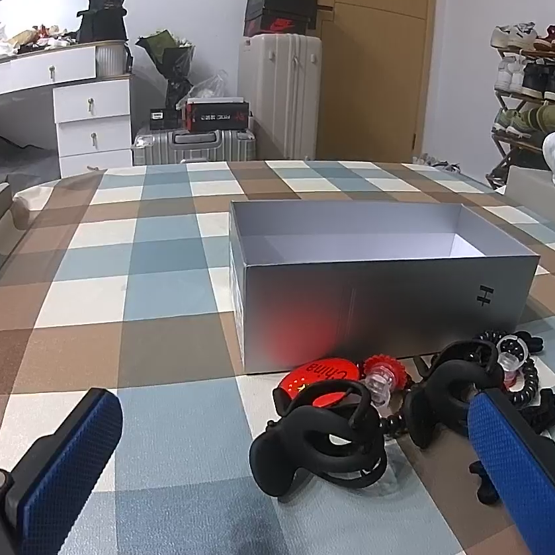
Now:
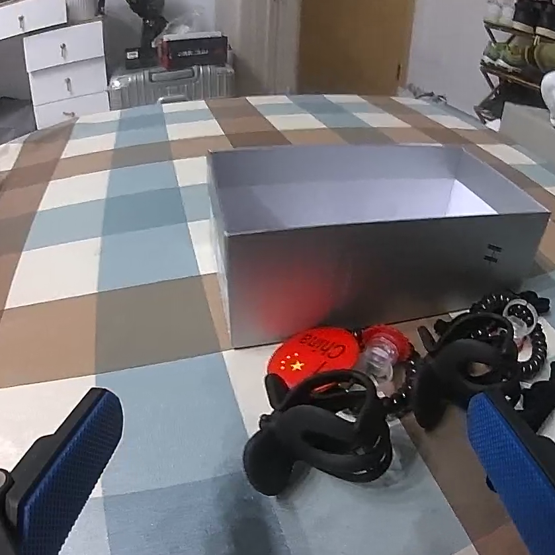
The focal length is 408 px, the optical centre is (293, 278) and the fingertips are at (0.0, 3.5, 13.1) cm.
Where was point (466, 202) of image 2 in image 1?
[464, 251]
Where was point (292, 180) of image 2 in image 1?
[305, 232]
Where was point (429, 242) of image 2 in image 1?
[427, 283]
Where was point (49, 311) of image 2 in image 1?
[76, 333]
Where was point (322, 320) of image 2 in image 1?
[327, 353]
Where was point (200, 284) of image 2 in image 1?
[218, 319]
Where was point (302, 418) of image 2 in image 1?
[304, 418]
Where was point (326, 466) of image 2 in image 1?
[326, 469]
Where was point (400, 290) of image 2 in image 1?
[400, 329]
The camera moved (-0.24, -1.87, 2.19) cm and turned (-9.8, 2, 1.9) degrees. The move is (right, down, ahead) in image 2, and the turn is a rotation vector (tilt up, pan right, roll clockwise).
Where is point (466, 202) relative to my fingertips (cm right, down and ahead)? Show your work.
In image 1: (464, 251)
Lens distortion: too large to triangulate
Depth ~ 27.3 cm
Right of the camera ~ 12.5 cm
Down from the camera ~ -5.4 cm
From the fingertips = (right, down, depth) - fingertips = (12.5, -5.4, 27.3) - (0.0, 3.5, 13.1) = (12.5, -8.9, 14.2) cm
Between the fingers? no
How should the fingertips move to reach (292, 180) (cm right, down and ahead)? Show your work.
In image 1: (305, 232)
Lens distortion: small
With the camera's turn undone = (305, 232) rotated by (9.8, -2, -1.9) degrees = (288, 159)
Disparity in y = 159 - 180 = -21 px
Pixels from centre = 159 - 278 = -119 px
Depth = (focal length * move down - pixels from centre * move ahead) / disparity = (408 * (-1.87) - (-119) * 2.19) / (-21) = (-762.96 - (-260.61)) / (-21) = -502.35 / (-21) = 23.9 cm
Right of the camera = (x - centre x) * depth / focal length = (292 - 293) * 23.9 / 408 = -0.1 cm
Down from the camera = (y - centre y) * depth / focal length = (180 - 278) * 23.9 / 408 = -5.7 cm
From the fingertips = (right, down, depth) - fingertips = (-0.1, -5.7, 23.9) - (0.0, 3.5, 13.1) = (-0.1, -9.2, 10.8) cm
Between the fingers? no
